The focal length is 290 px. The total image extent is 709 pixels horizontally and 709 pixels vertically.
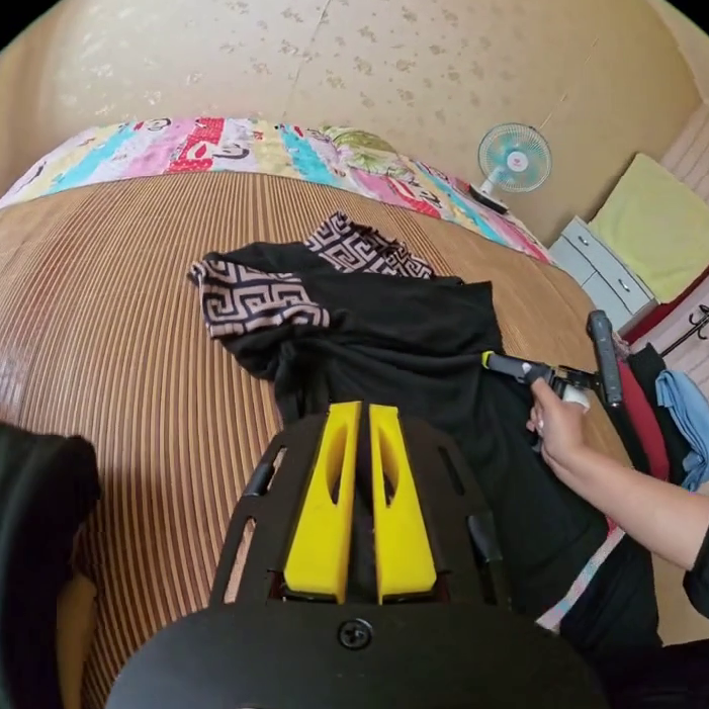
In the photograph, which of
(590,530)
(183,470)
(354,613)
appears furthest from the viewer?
(590,530)

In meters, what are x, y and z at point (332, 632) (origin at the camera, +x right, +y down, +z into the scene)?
(-0.005, 0.052, 0.037)

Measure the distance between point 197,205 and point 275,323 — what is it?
0.402 metres

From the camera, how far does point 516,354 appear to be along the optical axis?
55.3 centimetres

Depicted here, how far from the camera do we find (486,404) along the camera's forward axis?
381 mm

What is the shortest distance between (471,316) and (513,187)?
1.452 m

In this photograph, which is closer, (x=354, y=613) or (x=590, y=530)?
(x=354, y=613)

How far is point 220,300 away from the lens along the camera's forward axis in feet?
1.121

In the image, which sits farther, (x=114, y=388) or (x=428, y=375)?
(x=428, y=375)

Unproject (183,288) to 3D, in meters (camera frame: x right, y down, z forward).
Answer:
(-0.236, -0.100, 0.359)

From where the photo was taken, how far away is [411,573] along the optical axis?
0.054m

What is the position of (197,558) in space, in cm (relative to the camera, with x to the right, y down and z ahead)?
(-13.8, 16.5, 17.8)

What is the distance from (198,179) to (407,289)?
0.596 m

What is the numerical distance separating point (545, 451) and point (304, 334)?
0.361m

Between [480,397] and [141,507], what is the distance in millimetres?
433

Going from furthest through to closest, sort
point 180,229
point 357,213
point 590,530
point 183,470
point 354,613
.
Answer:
point 357,213
point 180,229
point 590,530
point 183,470
point 354,613

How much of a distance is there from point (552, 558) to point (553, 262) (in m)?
1.448

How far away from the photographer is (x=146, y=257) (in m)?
0.378

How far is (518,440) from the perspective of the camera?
36.3 cm

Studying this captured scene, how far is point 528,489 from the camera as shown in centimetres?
31.8

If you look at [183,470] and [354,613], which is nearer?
[354,613]

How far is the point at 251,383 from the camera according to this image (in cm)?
30.7

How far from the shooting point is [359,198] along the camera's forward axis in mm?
789
